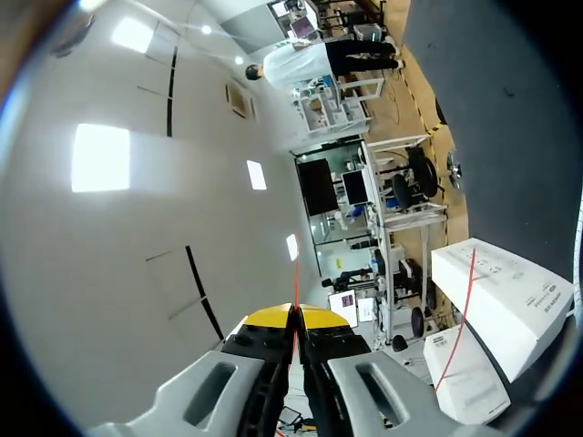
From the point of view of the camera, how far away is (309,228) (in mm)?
6212

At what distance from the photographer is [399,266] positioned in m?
3.083

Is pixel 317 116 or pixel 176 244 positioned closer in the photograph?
pixel 176 244

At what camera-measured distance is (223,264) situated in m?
2.341

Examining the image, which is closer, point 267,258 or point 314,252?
point 267,258

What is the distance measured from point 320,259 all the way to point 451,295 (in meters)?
5.860

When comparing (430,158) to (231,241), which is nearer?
(430,158)

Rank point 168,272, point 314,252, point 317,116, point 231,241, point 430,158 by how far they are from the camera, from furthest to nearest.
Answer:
point 314,252 > point 317,116 > point 231,241 > point 430,158 > point 168,272

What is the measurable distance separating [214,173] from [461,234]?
2997mm

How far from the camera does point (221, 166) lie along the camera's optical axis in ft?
8.661

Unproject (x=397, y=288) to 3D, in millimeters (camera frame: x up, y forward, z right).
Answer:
(-1105, 2789, 1707)

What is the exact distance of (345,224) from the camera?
315.2 cm

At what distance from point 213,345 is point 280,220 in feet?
10.390

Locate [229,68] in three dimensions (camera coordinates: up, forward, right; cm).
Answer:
(337.8, 301.6, -147.5)

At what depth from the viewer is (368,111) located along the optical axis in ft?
11.482

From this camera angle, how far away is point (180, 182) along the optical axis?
183.7cm

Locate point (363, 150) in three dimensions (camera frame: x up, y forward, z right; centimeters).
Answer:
(66.6, 161.6, 62.5)

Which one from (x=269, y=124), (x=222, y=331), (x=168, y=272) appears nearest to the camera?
(x=168, y=272)

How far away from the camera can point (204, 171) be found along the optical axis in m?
2.251

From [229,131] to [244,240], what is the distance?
74.73 inches

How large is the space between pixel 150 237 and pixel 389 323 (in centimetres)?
258.3

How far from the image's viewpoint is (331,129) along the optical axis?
165.56 inches

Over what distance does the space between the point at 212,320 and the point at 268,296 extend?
1.500 meters
